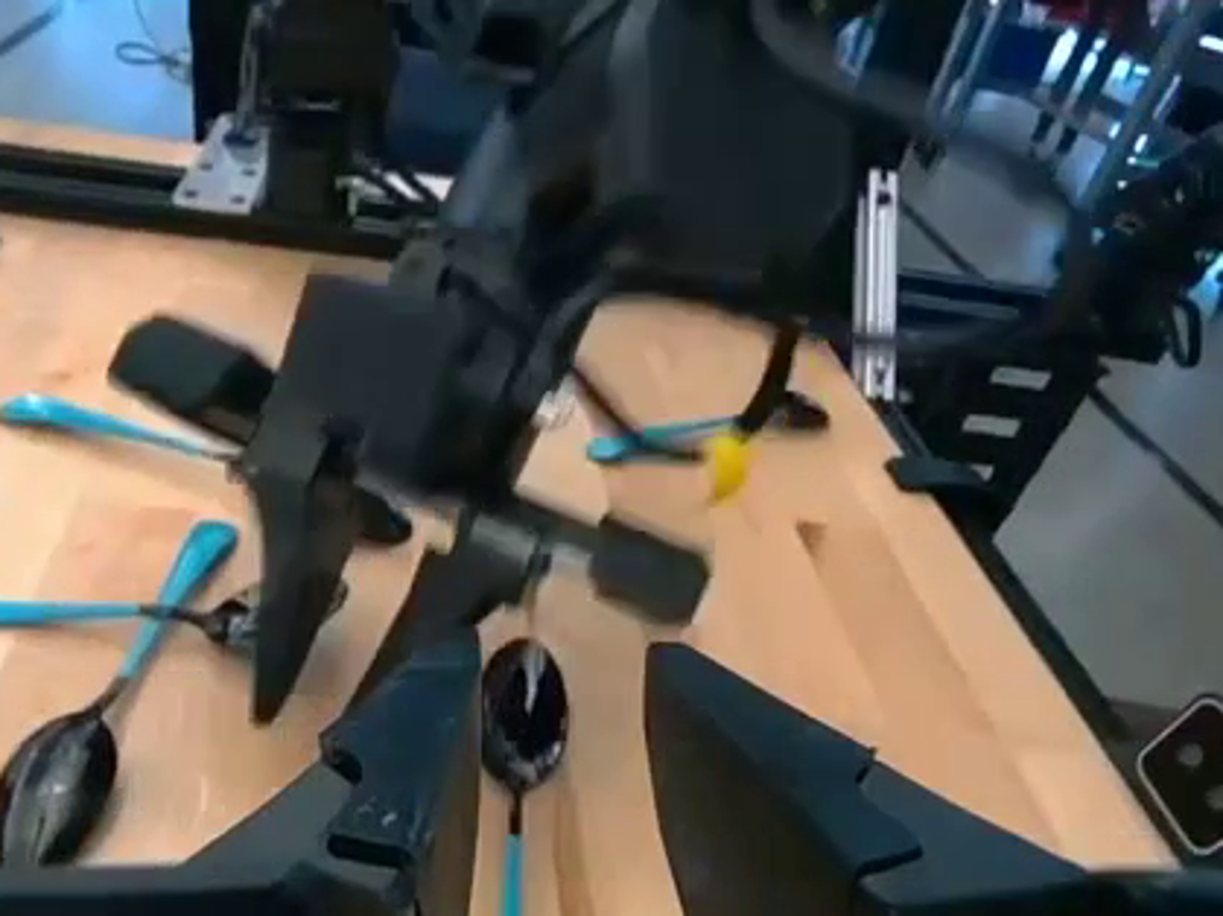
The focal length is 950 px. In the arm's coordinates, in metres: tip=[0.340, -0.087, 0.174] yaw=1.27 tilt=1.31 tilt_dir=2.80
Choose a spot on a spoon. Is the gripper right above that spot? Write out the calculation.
Spoon: pixel (521, 719)
Going straight down, the gripper lands: below the image
Gap right in the image: about 0.026 m
Gap up in the image: about 0.147 m
Image right, in the arm's axes = (cos(yaw), sin(yaw)) = (cos(1.27), sin(1.27)) = (0.296, 0.955)
Image up, in the arm's axes = (-sin(yaw), cos(yaw)) = (-0.955, 0.296)
Move = gap right * image right + gap up * image up = 0.026 * (0.296, 0.955) + 0.147 * (-0.955, 0.296) = (-0.133, 0.068) m
New position = tip + move = (0.340, -0.087) + (-0.133, 0.068) = (0.207, -0.019) m
Distance to move = sqrt((-0.133)^2 + 0.068^2) = 0.149 m
Lined up (within 0.02 m)? 0.149 >= 0.02, so no
